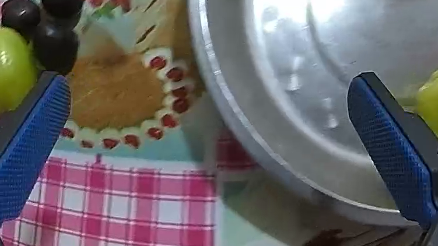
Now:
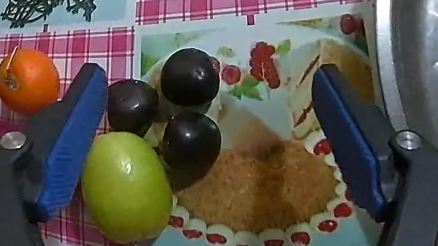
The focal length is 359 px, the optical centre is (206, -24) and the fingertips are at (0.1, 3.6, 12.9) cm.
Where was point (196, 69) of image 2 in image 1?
out of view
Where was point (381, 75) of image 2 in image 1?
[193, 10]
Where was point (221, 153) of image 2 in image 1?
[79, 59]
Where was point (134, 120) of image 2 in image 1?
[18, 23]
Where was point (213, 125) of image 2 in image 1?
[75, 35]
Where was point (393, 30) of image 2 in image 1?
out of view
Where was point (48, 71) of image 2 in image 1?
out of view
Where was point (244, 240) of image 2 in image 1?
[87, 136]
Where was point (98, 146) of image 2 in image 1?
out of view
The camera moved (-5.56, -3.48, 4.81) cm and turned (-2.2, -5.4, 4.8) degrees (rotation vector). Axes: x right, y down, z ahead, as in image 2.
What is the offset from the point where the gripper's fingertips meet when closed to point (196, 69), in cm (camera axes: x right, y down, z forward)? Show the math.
Same point in image 1: out of view, so can't triangulate
Depth ~ 14.8 cm
Right of the camera = (x - centre x) * depth / focal length = (196 - 206) * 14.8 / 359 = -0.4 cm
Down from the camera = (y - centre y) * depth / focal length = (69 - (-24)) * 14.8 / 359 = 3.8 cm
From the fingertips = (right, down, depth) - fingertips = (-0.4, 3.8, 14.8) - (0.1, 3.6, 12.9) = (-0.5, 0.2, 1.9) cm
Between the fingers? no
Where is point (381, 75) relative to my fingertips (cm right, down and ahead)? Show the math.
Same point in image 1: (193, 10)
Lens distortion: too large to triangulate
Depth ~ 11.7 cm
Right of the camera ~ 6.4 cm
Down from the camera ~ 3.6 cm
From the fingertips = (right, down, depth) - fingertips = (6.4, 3.6, 11.7) - (0.1, 3.6, 12.9) = (6.3, 0.0, -1.2) cm
Between the fingers? no
